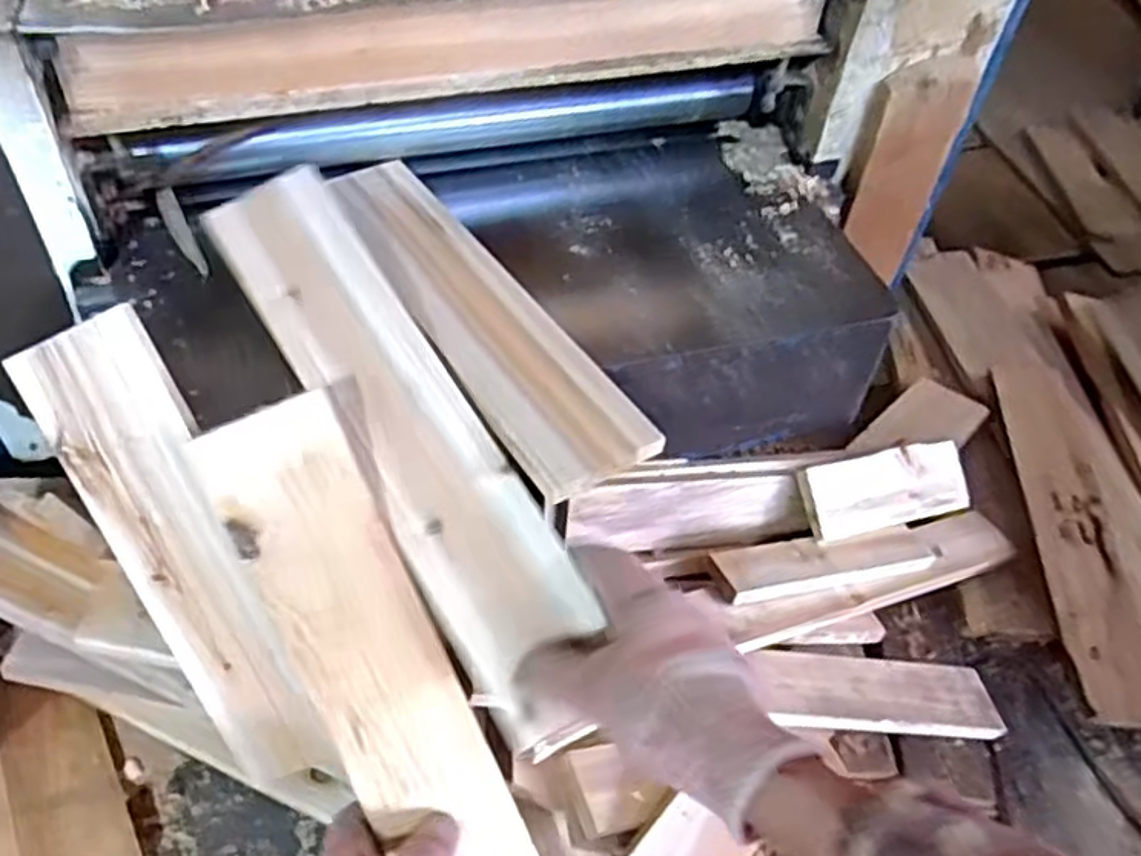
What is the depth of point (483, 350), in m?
0.595
